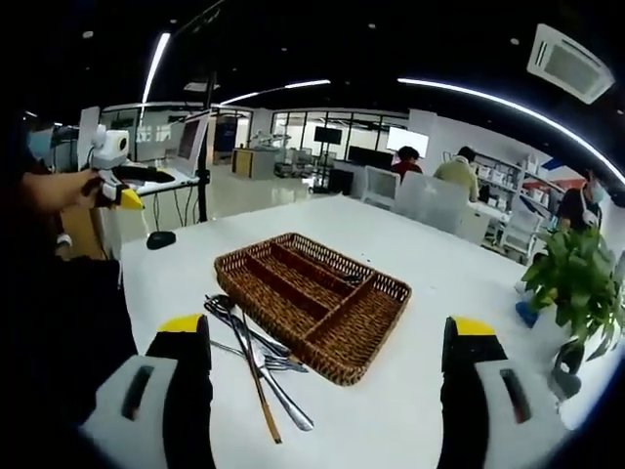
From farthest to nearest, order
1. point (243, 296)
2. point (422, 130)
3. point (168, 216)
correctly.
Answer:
1. point (422, 130)
2. point (168, 216)
3. point (243, 296)

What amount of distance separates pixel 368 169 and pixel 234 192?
9.228 ft

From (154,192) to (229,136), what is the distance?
623.6 cm

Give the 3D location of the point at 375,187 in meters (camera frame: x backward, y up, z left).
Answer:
(-2.236, 0.456, -0.584)

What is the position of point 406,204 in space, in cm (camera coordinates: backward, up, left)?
(-123.5, 14.7, -53.0)

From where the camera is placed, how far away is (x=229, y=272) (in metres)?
0.43

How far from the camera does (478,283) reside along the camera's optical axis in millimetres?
534

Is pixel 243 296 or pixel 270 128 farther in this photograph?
pixel 270 128

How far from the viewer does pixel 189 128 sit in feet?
2.16

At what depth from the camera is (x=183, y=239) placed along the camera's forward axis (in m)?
0.52

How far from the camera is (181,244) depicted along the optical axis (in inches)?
19.56

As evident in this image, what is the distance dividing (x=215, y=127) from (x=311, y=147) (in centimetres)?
310.9

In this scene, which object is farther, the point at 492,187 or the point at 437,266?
the point at 492,187

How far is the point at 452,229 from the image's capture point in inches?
41.25

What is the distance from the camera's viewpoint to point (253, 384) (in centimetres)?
21.2

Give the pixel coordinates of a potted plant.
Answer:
(576, 283)

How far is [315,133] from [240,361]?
447.1 cm

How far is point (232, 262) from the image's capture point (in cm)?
43.1
